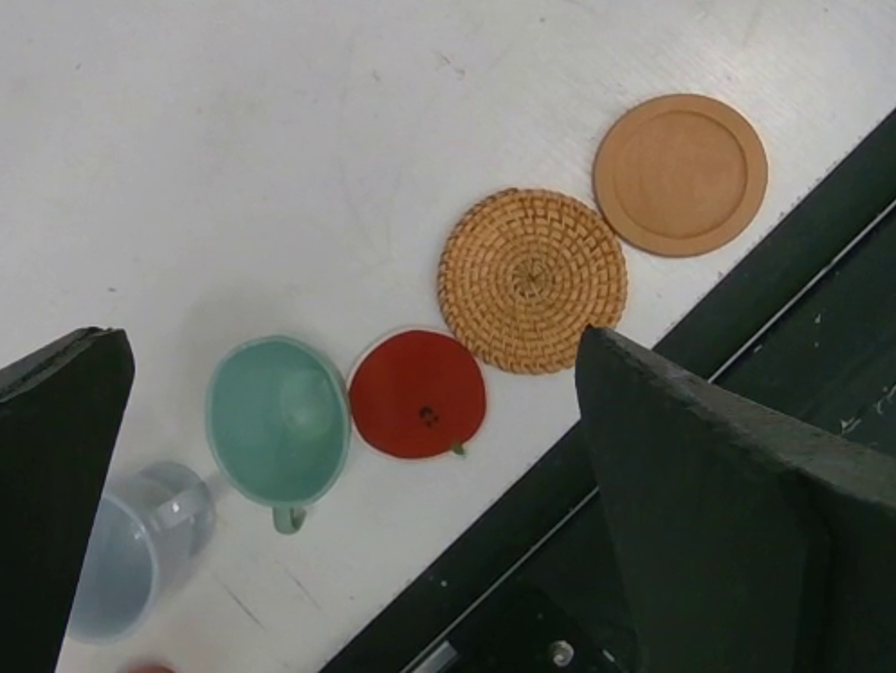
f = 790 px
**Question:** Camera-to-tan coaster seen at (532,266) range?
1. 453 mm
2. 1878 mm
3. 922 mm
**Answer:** 1

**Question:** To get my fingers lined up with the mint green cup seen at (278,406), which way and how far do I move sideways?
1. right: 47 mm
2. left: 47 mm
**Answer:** 2

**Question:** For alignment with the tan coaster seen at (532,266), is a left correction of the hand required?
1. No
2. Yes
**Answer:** 1

